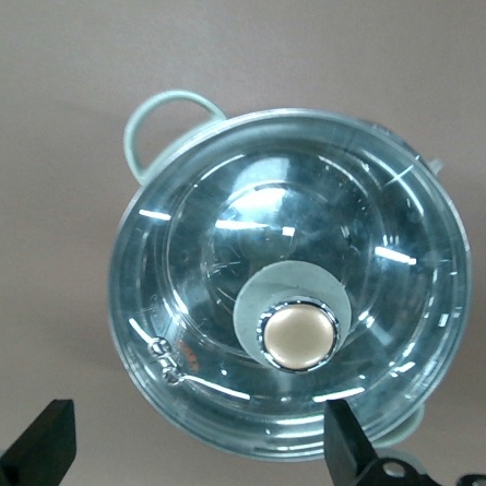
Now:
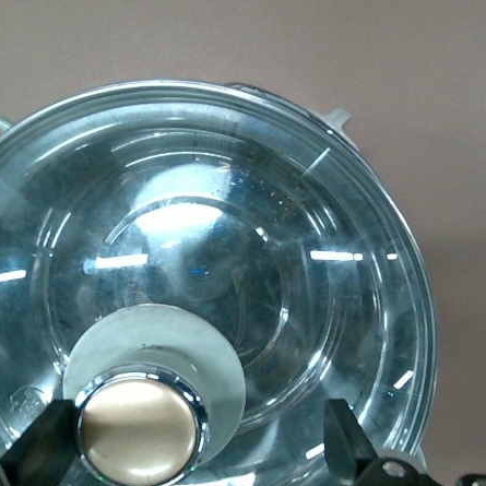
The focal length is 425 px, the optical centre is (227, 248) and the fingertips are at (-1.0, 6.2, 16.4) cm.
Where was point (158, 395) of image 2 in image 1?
[314, 313]
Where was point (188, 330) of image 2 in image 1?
[322, 277]
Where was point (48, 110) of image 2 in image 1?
[257, 117]
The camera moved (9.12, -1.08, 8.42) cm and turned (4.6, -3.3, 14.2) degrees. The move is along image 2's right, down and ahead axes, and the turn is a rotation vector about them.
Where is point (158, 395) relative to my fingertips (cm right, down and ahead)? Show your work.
In image 1: (314, 313)
Lens distortion: small
Without the rotation = (314, 313) rotated by (-4.6, 3.3, -14.2) degrees = (359, 322)
Parallax in x = 359 - 158 = 201 px
Pixels from centre = 359 - 227 = 132 px
Depth = (focal length × move right - pixels from centre × move ahead) / parallax = (425 × 9.12 - 132 × 8.42) / 201 = (3876 - 1111.44) / 201 = 2764.56 / 201 = 13.8 cm
Right of the camera = (x - centre x) × depth / focal length = (158 - 227) × 13.8 / 425 = -2.2 cm
Down from the camera = (y - centre y) × depth / focal length = (395 - 248) × 13.8 / 425 = 4.8 cm
From the fingertips = (right, down, depth) - fingertips = (-2.2, 4.8, 13.8) - (-1.0, 6.2, 16.4) = (-1.2, -1.4, -2.6) cm
Between the fingers? maybe
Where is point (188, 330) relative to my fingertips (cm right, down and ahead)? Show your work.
In image 1: (322, 277)
Lens distortion: small
Without the rotation = (322, 277) rotated by (-4.6, 3.3, -14.2) degrees = (357, 284)
Parallax in x = 357 - 188 = 169 px
Pixels from centre = 357 - 227 = 130 px
Depth = (focal length × move right - pixels from centre × move ahead) / parallax = (425 × 9.12 - 130 × 8.42) / 169 = (3876 - 1094.6) / 169 = 2781.4 / 169 = 16.5 cm
Right of the camera = (x - centre x) × depth / focal length = (188 - 227) × 16.5 / 425 = -1.5 cm
Down from the camera = (y - centre y) × depth / focal length = (330 - 248) × 16.5 / 425 = 3.2 cm
From the fingertips = (right, down, depth) - fingertips = (-1.5, 3.2, 16.5) - (-1.0, 6.2, 16.4) = (-0.5, -3.0, 0.1) cm
Between the fingers? no
